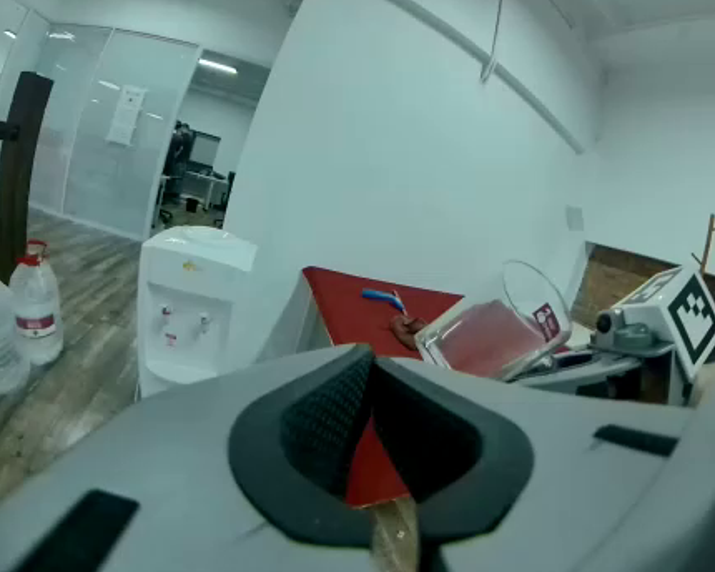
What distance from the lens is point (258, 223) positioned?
1.003 metres

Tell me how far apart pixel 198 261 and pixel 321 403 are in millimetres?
654

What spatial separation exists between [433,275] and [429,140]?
0.722 m

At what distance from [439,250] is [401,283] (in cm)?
28.1

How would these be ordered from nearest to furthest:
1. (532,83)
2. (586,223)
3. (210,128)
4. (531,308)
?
(531,308)
(532,83)
(586,223)
(210,128)

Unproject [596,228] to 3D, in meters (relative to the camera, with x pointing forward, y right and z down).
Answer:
(1.590, 2.035, -0.406)

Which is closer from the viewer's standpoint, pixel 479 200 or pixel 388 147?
pixel 388 147

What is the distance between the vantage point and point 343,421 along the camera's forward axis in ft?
0.296

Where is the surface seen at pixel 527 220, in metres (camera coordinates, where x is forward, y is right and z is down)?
(1.478, 1.181, -0.421)

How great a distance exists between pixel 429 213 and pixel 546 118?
1.241 metres

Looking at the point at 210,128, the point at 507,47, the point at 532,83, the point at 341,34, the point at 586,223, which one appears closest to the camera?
the point at 341,34

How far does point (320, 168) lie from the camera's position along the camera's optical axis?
98.7cm

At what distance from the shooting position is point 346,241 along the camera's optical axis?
114.5 cm

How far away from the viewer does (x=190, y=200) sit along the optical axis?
411.7 cm

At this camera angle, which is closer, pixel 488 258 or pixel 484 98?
pixel 484 98

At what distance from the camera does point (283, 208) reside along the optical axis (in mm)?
1010

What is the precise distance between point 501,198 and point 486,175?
0.199 m

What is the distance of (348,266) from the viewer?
1193 mm

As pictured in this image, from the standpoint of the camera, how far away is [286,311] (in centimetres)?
118.8

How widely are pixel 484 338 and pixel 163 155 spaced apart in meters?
3.405

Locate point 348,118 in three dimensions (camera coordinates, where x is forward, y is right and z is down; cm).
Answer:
(93.5, -4.7, -72.0)

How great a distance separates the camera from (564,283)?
180.6cm

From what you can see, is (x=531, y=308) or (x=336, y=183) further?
(x=336, y=183)
